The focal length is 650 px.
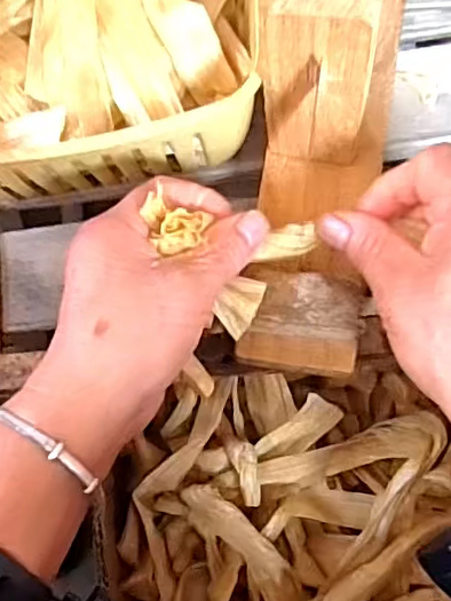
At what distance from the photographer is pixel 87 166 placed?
327 mm

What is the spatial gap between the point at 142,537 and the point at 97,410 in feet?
0.795

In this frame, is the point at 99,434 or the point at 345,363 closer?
the point at 99,434

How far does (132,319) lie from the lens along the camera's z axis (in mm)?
260

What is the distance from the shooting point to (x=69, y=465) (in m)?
0.244

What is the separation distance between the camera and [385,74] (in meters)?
0.358

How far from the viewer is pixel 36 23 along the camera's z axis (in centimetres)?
32.7

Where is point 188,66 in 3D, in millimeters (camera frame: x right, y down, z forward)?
(-19, -106, 323)

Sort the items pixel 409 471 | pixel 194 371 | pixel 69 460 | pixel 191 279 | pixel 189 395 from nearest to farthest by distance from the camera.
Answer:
pixel 69 460 → pixel 191 279 → pixel 194 371 → pixel 409 471 → pixel 189 395

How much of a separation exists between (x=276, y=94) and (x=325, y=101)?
2.2 cm

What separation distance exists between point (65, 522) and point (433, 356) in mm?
160

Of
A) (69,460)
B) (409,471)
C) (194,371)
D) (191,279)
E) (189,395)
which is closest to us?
(69,460)

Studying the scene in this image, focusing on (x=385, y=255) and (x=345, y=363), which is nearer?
(x=385, y=255)

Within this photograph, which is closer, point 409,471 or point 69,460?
point 69,460

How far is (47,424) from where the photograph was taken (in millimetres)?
245

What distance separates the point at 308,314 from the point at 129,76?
5.40 inches

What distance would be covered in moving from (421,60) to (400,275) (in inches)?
6.61

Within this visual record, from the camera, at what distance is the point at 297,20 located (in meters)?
0.259

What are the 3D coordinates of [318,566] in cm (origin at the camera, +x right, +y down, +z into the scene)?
(6.7, 19.3, 45.4)

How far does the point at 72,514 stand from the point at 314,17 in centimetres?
21.1

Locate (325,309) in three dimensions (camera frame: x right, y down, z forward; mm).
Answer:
(47, 6, 316)

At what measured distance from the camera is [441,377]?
255 millimetres

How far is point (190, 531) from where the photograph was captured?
1.559ft
